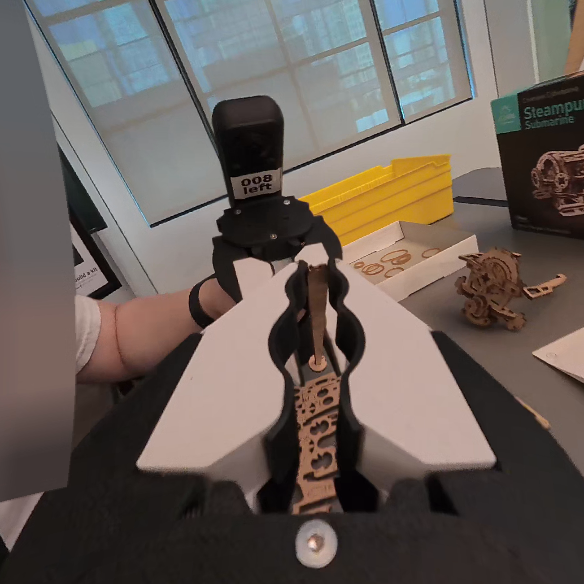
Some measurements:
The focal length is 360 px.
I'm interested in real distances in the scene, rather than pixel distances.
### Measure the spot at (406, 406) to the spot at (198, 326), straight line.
0.36 m

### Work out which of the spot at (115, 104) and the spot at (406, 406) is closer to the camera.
the spot at (406, 406)

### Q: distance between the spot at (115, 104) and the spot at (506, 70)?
3.07 m

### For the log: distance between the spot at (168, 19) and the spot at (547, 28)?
2.81 m

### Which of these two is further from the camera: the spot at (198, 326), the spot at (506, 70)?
the spot at (506, 70)

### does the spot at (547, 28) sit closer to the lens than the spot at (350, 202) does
no

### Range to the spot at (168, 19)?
2.54 m

